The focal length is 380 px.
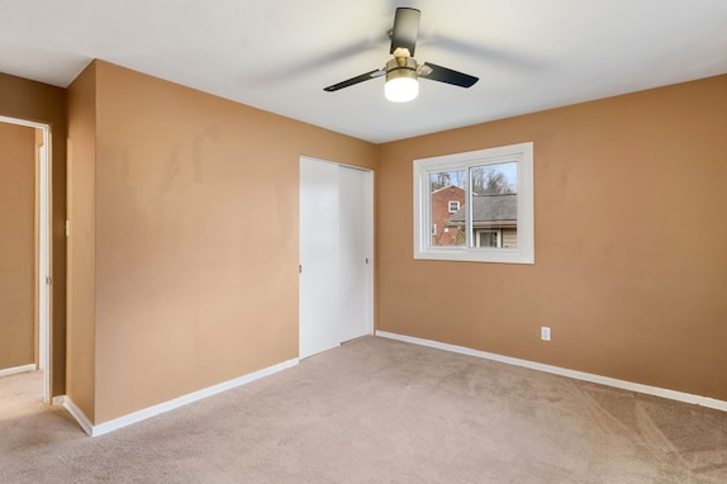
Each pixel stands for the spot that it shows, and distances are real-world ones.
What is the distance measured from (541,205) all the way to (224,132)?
9.57 ft

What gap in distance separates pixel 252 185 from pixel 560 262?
9.37 ft

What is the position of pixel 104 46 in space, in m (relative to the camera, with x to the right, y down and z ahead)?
(-1.56, -1.18, 2.21)

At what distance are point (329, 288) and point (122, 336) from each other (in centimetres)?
217

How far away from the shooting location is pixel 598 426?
2.59m

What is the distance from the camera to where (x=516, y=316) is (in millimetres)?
3757

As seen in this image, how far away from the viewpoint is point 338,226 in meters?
4.43

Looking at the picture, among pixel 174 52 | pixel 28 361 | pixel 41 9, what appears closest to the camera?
pixel 41 9

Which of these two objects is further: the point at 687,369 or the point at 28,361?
the point at 28,361

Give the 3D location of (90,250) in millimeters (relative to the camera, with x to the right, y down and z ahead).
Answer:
(-1797, 53, 2441)

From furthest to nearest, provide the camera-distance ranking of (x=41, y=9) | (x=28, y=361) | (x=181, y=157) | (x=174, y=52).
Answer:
(x=28, y=361) → (x=181, y=157) → (x=174, y=52) → (x=41, y=9)

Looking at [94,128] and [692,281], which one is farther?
[692,281]

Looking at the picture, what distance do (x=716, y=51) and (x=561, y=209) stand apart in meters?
1.46

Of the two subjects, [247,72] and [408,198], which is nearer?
[247,72]

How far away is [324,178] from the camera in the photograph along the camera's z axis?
4.17 metres

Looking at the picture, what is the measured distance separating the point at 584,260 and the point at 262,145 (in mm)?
3028

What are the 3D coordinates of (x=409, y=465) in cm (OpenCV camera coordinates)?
(25, 124, 215)

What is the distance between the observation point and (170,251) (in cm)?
276

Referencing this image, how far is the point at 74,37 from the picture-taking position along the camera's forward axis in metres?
2.09

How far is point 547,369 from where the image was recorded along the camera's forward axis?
140 inches

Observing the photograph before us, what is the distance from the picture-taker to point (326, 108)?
3.39m

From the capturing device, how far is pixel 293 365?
370 cm

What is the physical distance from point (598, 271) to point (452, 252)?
4.49 ft
